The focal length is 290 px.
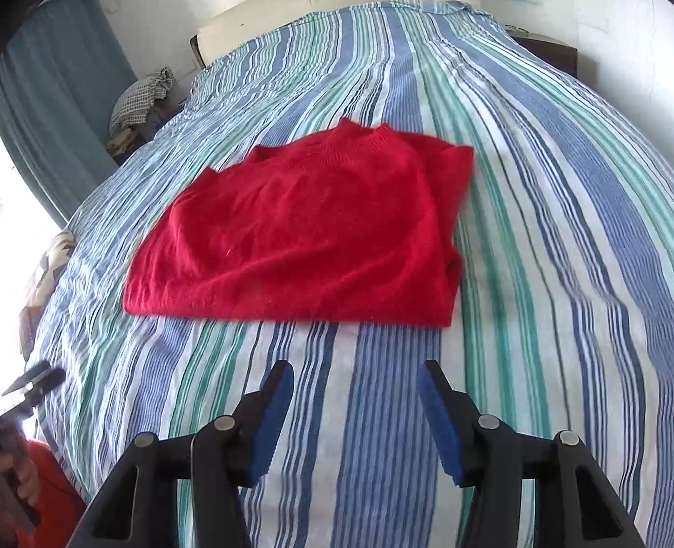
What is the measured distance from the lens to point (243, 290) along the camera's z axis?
0.703 feet

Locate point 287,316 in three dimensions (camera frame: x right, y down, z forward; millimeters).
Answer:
(-34, 29, 192)

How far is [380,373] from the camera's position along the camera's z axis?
0.154 metres

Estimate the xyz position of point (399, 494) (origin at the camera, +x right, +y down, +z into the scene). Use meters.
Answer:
(0.030, 0.112, 0.111)

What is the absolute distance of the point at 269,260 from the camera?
22.8 cm

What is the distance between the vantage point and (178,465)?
0.193 feet

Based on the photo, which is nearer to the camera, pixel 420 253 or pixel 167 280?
pixel 420 253

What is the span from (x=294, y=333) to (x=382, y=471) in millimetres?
104

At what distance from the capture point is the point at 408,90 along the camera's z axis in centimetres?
39.4

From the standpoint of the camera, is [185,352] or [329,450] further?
[185,352]

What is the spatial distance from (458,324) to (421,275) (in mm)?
40

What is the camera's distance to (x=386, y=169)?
252 millimetres

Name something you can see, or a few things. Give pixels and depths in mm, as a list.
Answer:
- red sweater [304, 234]: 234 mm
- striped duvet [560, 262]: 155 mm

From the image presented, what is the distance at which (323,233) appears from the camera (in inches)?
8.95

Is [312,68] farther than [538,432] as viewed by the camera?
Yes

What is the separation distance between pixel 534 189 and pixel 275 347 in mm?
243

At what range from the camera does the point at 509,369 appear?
0.436 feet

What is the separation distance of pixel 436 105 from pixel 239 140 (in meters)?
0.353
